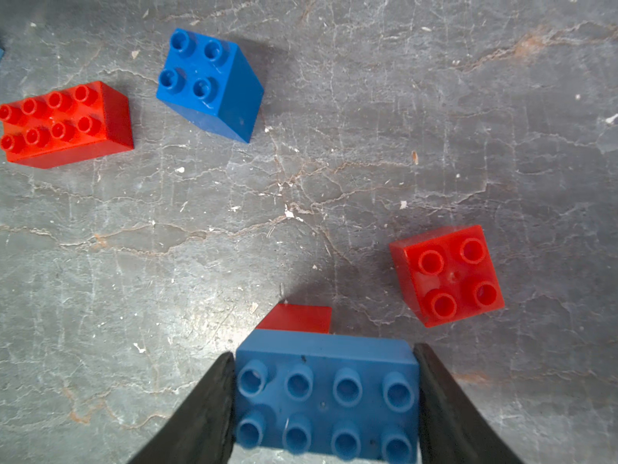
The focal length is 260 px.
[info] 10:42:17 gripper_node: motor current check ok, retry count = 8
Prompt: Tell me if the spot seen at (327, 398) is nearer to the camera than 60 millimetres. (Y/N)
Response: N

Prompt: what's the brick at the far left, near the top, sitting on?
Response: a grey, cracked surface

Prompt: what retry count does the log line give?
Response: 8

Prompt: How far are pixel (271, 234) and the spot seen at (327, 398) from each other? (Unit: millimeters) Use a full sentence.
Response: The straight-line distance between pixel (271, 234) and the spot seen at (327, 398) is 86 millimetres.

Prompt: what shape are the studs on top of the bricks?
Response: they're short, round cylinders.

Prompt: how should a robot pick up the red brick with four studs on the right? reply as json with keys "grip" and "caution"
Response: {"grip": "close the fingers on two opposite flat sides", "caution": "line up with its tilted sides first and squeeze gently so it doesn't slip"}

